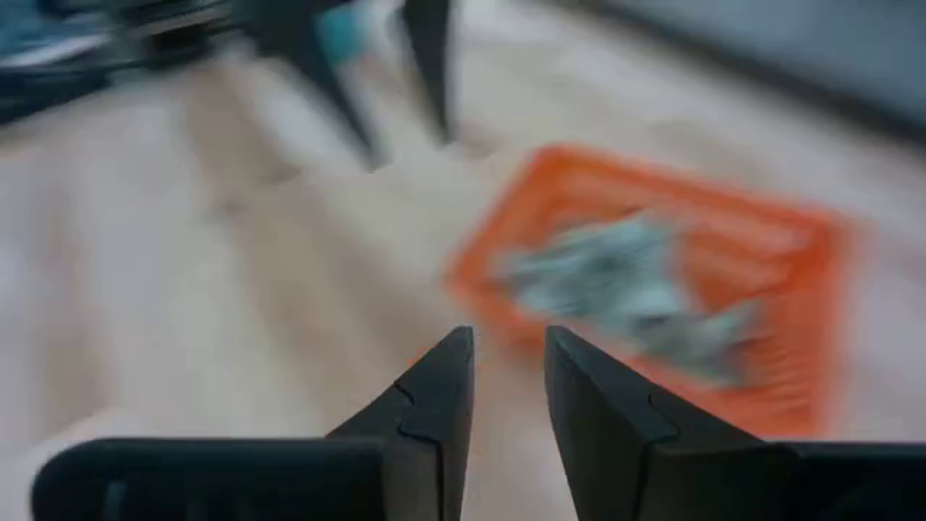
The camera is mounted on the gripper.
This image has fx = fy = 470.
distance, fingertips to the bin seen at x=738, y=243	18.7 centimetres
